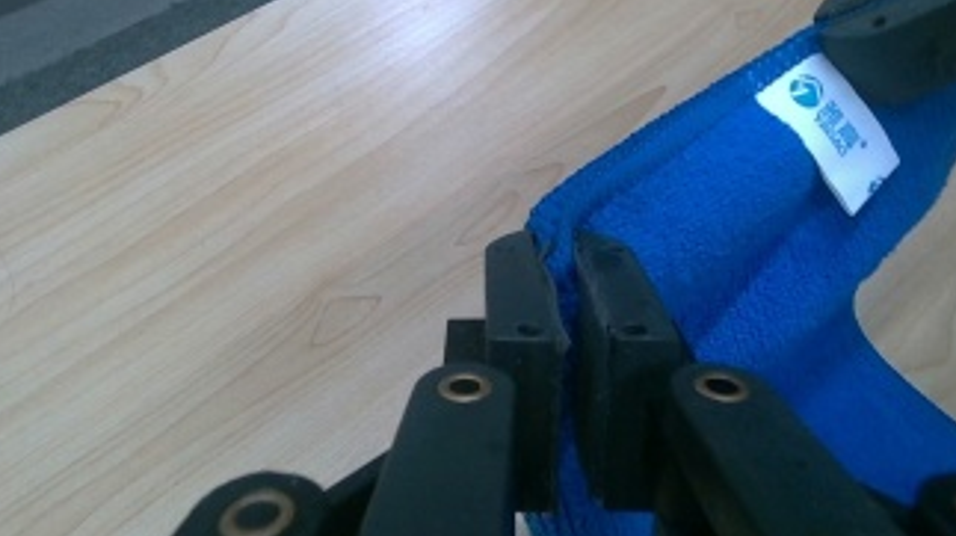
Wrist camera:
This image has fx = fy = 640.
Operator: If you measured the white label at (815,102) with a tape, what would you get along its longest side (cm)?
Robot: 3.3
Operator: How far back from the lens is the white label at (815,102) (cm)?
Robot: 14.2
